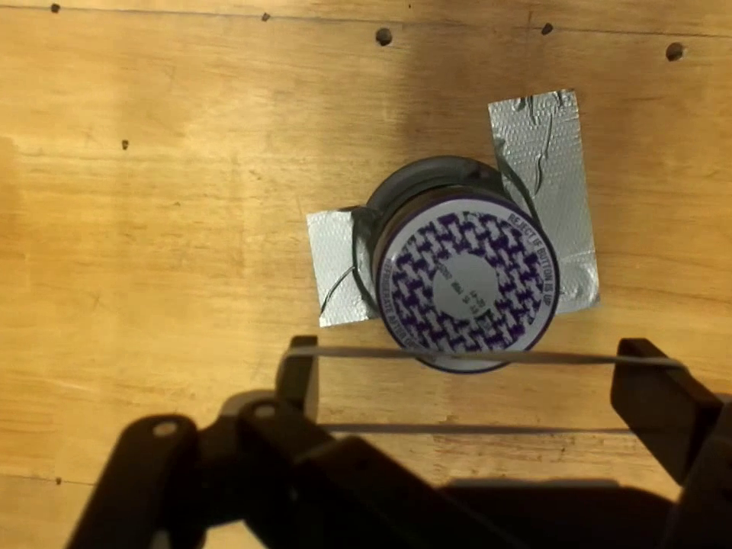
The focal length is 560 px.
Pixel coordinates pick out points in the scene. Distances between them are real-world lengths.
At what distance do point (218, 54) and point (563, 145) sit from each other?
0.209 metres

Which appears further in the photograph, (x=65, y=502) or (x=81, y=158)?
(x=65, y=502)

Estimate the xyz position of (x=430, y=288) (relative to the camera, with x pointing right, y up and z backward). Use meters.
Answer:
(0.024, -0.005, -0.206)

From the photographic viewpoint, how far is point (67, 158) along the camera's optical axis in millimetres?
352

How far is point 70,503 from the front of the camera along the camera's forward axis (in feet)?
1.292

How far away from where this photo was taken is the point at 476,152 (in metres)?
0.329

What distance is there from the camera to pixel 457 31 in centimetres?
31.8

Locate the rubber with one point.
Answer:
[367,351]

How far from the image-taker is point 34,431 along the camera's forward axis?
0.387 m

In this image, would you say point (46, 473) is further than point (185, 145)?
Yes

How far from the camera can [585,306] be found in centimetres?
33.8

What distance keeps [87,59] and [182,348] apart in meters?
0.188

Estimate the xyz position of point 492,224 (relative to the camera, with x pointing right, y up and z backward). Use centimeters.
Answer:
(4.5, 1.8, -19.8)

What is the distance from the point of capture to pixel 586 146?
0.323 meters

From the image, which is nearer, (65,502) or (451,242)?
(451,242)

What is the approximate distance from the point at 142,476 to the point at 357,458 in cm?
3.5

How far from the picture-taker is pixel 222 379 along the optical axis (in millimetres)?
368

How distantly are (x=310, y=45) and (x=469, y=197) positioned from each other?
18.1 cm
